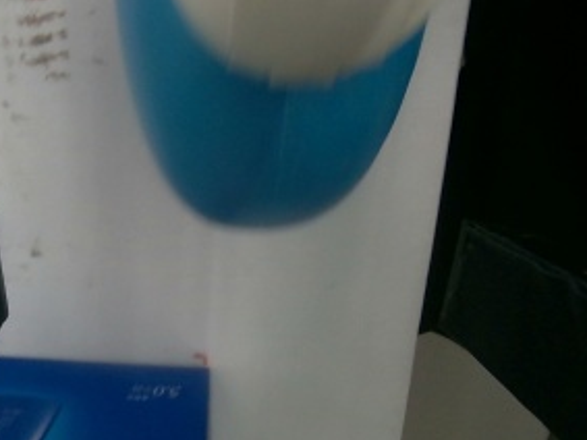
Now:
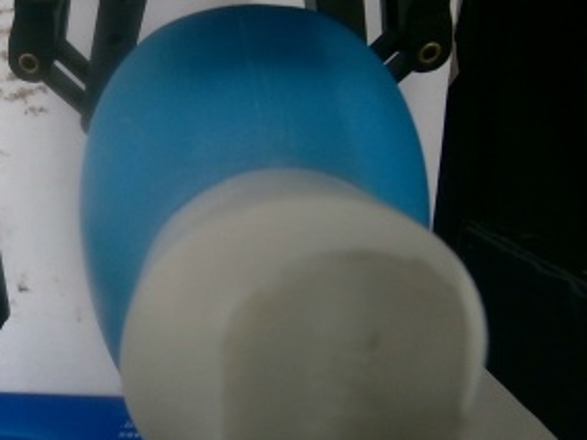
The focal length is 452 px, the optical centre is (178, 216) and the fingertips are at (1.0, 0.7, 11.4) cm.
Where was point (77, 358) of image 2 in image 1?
[87, 323]
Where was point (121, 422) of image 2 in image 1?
[129, 385]
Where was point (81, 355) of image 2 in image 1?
[91, 321]
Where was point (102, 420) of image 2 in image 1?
[111, 383]
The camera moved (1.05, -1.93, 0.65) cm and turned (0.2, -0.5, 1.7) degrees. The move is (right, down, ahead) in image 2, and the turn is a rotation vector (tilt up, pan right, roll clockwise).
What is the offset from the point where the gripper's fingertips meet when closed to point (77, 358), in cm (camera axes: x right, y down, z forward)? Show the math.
In image 1: (87, 323)
Lens distortion: small
Without the rotation = (87, 323) rotated by (-0.2, 0.5, -1.7) degrees = (94, 327)
Disparity in y = 327 − 358 = -31 px
Pixels from centre = 327 − 216 = 111 px
Depth = (focal length × move down − pixels from centre × move ahead) ÷ disparity = (452 × (-1.93) − 111 × 0.65) ÷ (-31) = (-872.36 − 72.15) ÷ (-31) = -944.51 ÷ (-31) = 30.5 cm
Right of the camera = (x − centre x) × depth ÷ focal length = (77 − 178) × 30.5 ÷ 452 = -6.8 cm
Down from the camera = (y − centre y) × depth ÷ focal length = (358 − 216) × 30.5 ÷ 452 = 9.6 cm
From the fingertips = (right, down, depth) − fingertips = (-6.8, 9.6, 30.5) − (1.0, 0.7, 11.4) = (-7.8, 8.9, 19.1) cm
Between the fingers? no
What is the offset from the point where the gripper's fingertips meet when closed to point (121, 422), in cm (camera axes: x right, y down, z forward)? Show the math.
In image 1: (129, 385)
Lens distortion: small
Without the rotation = (129, 385) rotated by (-0.2, 0.5, -1.7) degrees = (138, 388)
Disparity in y = 388 − 422 = -34 px
Pixels from centre = 388 − 216 = 172 px
Depth = (focal length × move down − pixels from centre × move ahead) ÷ disparity = (452 × (-1.93) − 172 × 0.65) ÷ (-34) = (-872.36 − 111.8) ÷ (-34) = -984.16 ÷ (-34) = 28.9 cm
Right of the camera = (x − centre x) × depth ÷ focal length = (121 − 178) × 28.9 ÷ 452 = -3.6 cm
Down from the camera = (y − centre y) × depth ÷ focal length = (422 − 216) × 28.9 ÷ 452 = 13.2 cm
From the fingertips = (right, down, depth) − fingertips = (-3.6, 13.2, 28.9) − (1.0, 0.7, 11.4) = (-4.6, 12.5, 17.5) cm
Between the fingers? no
